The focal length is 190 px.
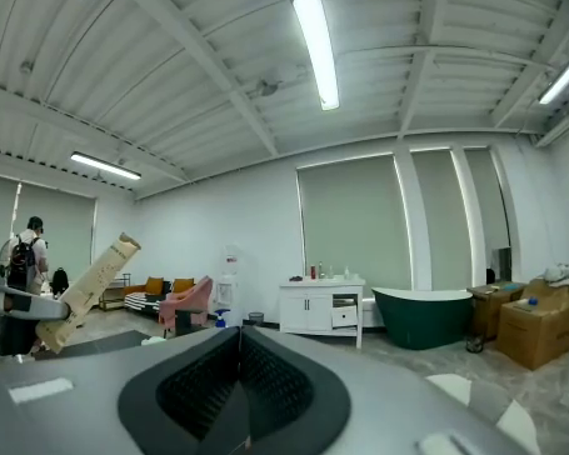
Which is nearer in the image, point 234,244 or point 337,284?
point 337,284

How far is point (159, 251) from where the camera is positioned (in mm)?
3626

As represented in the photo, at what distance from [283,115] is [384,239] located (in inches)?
91.03

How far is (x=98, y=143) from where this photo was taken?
1.786 meters

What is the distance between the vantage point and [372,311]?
250.5cm

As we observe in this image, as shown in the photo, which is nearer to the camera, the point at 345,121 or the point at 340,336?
the point at 340,336

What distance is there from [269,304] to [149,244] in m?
3.201

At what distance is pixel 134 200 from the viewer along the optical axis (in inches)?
162.46

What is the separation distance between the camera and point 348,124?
2815 mm

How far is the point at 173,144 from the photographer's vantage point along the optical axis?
2.639 meters

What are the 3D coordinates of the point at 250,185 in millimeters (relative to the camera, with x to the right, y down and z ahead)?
(-602, -774, 3391)

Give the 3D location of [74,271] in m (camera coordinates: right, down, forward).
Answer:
(-4.553, 0.947, 2.515)

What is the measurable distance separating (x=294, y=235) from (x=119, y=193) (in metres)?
4.555

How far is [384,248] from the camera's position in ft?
9.184

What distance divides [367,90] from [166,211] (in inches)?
170.10

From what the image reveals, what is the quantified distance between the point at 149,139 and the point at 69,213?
2869 millimetres

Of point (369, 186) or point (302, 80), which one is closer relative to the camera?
point (302, 80)

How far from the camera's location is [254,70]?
167.8 centimetres

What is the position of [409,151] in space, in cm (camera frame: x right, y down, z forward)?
(209.9, -124.0, 288.8)

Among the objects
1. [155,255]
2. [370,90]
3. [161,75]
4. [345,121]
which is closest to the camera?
[161,75]

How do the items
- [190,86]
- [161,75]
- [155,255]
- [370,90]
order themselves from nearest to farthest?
1. [161,75]
2. [190,86]
3. [370,90]
4. [155,255]

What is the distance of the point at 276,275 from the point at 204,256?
4.788 feet

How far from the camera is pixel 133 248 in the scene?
241 millimetres
